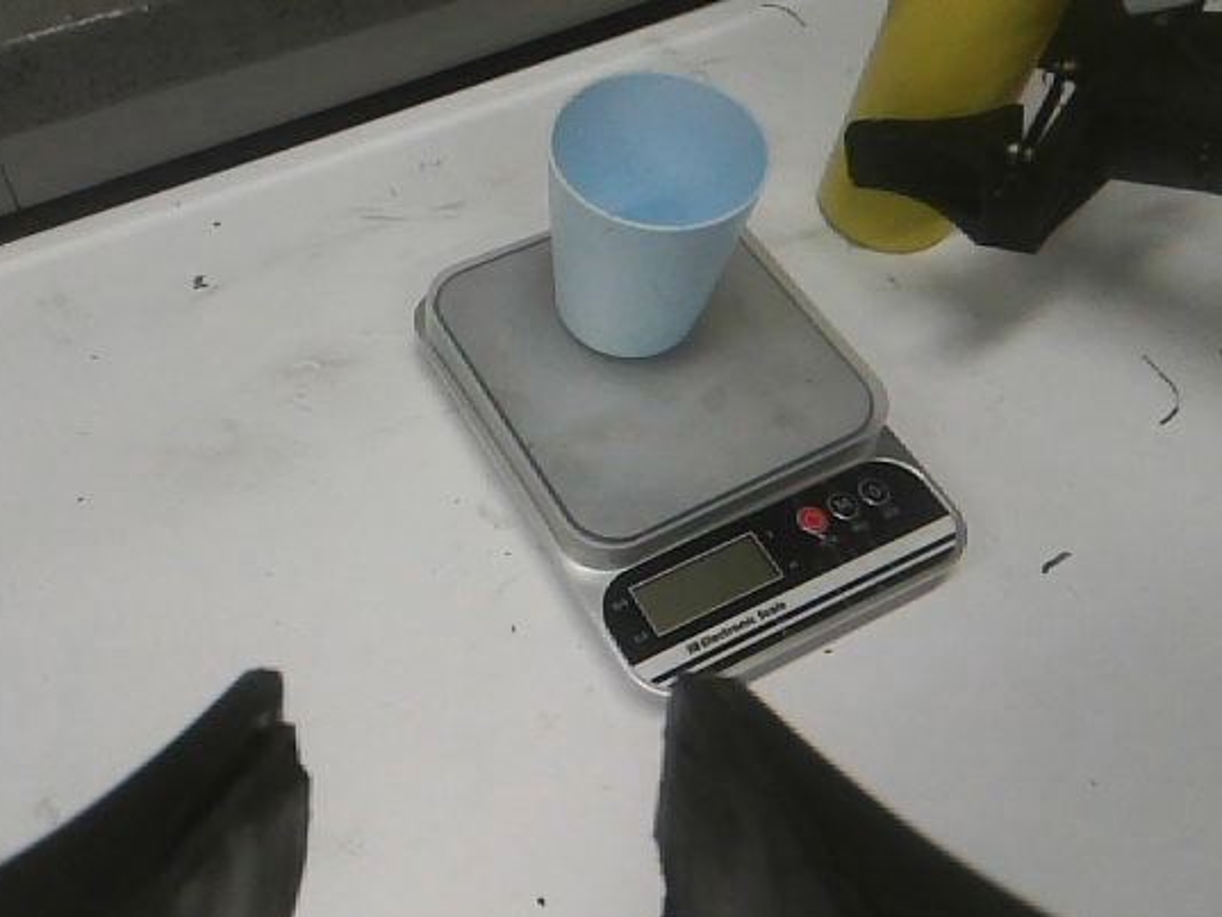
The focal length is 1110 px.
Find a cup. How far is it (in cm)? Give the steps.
Location: (658, 158)
Edges: (658, 73), (658, 351)
Apparent span = 351 - 73 = 278 px
True span ≈ 9.8 cm
Depth = focal length * true span / apparent span = 1110 * 9.8 / 278 = 39.1 cm
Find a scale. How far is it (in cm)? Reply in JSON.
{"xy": [729, 510], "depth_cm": 41.0}
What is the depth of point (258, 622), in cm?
41.1
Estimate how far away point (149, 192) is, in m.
0.523
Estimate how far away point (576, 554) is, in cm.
40.1
